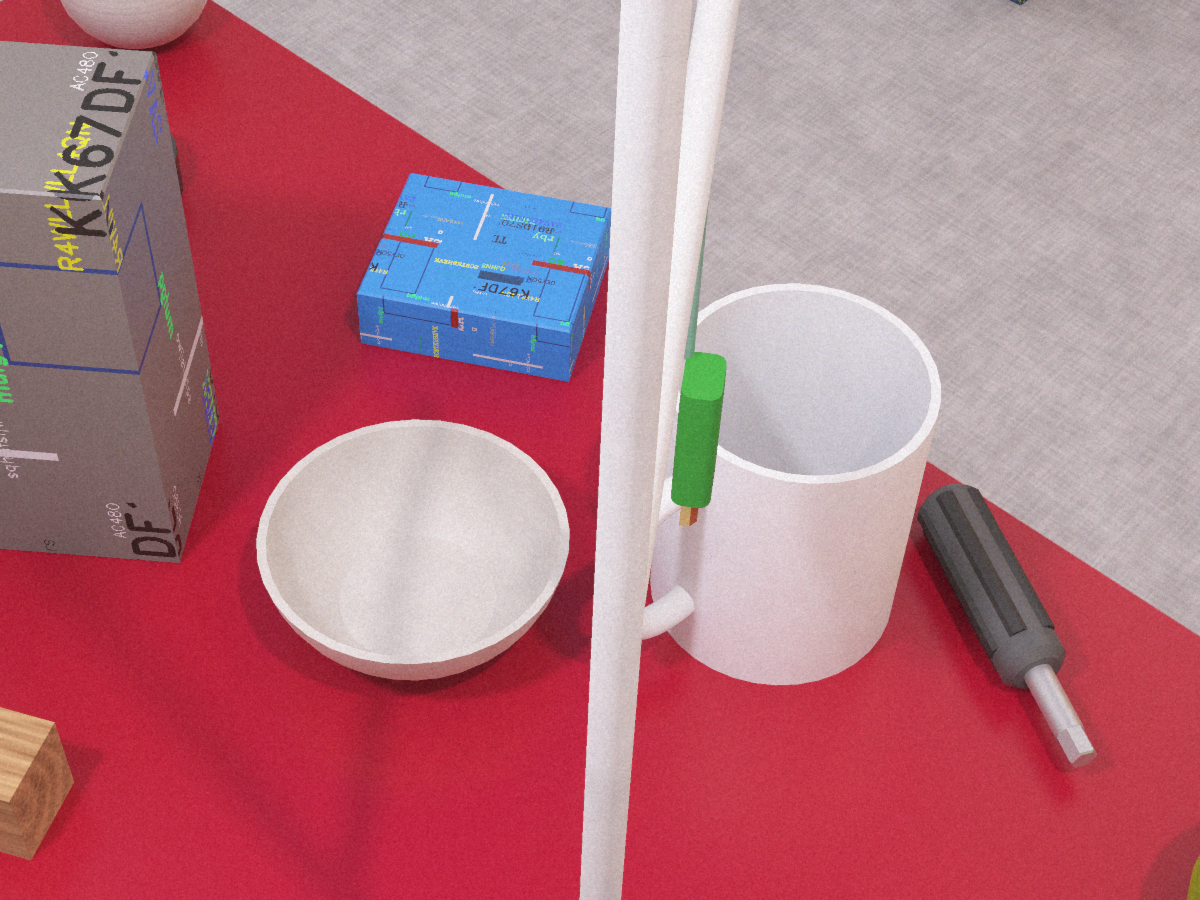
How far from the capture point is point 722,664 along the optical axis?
638 mm

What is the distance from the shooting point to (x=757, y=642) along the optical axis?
62.2 cm

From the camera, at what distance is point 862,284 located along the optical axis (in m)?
1.666

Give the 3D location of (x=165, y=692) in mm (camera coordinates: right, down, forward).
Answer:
(-141, 78, 630)

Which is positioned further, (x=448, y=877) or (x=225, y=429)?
(x=225, y=429)

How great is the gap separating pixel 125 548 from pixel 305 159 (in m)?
0.214

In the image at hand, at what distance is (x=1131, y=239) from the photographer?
1714 mm

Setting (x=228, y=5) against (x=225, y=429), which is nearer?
(x=225, y=429)

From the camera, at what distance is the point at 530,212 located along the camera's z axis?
29.36 inches

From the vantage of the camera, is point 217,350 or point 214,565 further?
point 217,350

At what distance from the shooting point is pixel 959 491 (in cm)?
66.5

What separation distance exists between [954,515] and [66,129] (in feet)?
1.024

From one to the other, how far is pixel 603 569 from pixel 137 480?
0.345 m

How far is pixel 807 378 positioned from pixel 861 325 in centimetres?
3.4

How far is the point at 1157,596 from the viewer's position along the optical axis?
145.5 centimetres

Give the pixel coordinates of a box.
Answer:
(485, 276)

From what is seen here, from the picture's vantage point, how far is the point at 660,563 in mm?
638

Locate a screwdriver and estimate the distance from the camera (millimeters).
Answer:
(1002,607), 633 millimeters

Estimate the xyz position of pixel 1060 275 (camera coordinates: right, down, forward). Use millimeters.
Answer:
(398, -151, 1681)
